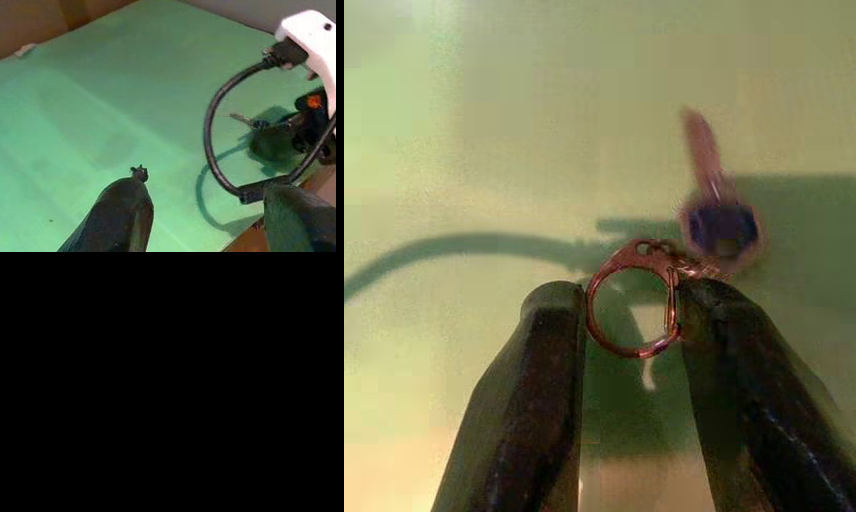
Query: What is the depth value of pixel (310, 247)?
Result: 67 mm.
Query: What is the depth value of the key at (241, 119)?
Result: 405 mm.
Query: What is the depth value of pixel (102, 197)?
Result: 83 mm.
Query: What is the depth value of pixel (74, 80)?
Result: 510 mm.
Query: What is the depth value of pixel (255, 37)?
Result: 543 mm.
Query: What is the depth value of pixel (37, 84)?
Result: 512 mm.
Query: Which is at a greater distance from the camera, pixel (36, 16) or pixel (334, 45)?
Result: Pixel (36, 16).
